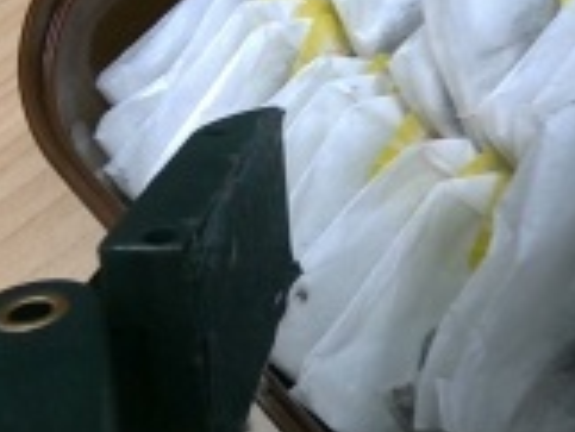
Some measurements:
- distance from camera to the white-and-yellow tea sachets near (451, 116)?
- Approximately 15.4 centimeters
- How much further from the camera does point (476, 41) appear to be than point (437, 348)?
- Approximately 3.5 centimeters
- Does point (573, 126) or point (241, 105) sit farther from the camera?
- Point (241, 105)
